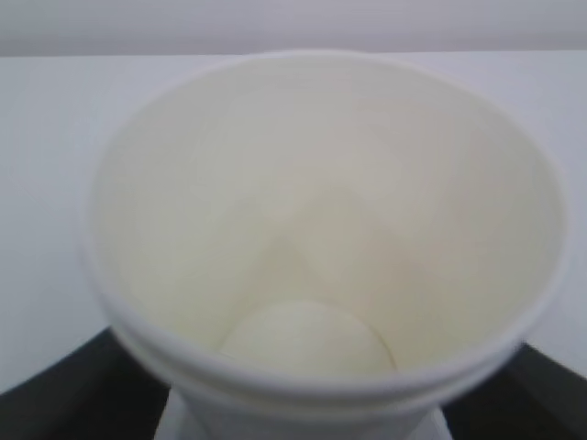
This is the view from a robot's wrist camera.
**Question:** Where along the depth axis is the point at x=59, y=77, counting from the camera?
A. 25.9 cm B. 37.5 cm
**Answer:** A. 25.9 cm

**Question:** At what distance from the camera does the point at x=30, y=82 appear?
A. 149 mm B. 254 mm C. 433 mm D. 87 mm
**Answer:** B. 254 mm

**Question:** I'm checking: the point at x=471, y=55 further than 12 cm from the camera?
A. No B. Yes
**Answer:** B. Yes

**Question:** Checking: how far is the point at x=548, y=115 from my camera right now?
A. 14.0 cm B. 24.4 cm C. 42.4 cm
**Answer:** B. 24.4 cm

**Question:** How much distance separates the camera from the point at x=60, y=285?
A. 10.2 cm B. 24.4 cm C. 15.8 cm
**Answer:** C. 15.8 cm

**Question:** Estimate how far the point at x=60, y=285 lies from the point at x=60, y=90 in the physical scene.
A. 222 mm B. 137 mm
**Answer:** B. 137 mm

